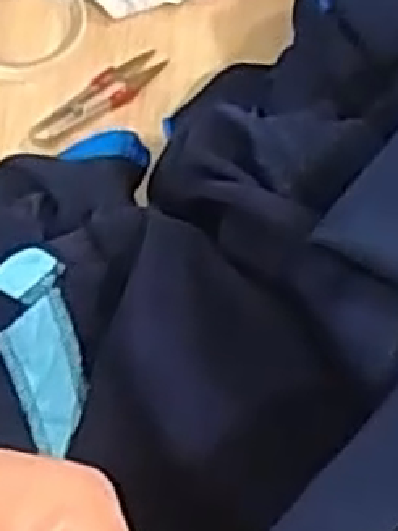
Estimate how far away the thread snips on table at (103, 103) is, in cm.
69.9
